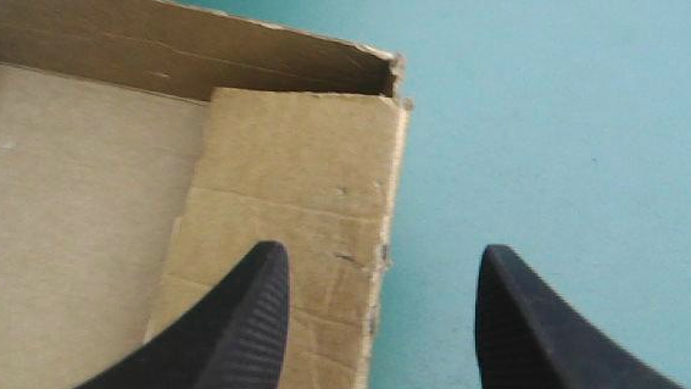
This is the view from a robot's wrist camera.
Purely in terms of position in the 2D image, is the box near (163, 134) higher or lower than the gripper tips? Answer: Higher
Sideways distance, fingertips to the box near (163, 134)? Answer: Left by 11.1 centimeters
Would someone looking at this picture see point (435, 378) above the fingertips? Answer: No
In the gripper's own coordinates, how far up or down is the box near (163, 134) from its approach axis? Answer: Down by 4.1 centimeters
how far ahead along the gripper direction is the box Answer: Approximately 18.8 centimeters
